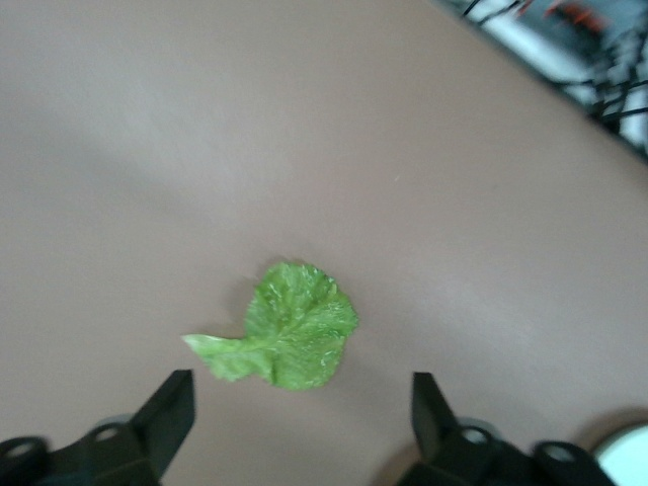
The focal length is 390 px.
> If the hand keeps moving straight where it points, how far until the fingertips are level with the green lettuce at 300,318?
226 millimetres
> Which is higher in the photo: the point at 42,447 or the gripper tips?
the gripper tips
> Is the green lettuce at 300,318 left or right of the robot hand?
left
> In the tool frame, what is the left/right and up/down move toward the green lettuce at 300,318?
left 17 millimetres / down 29 millimetres
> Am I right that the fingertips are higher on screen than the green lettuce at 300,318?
no
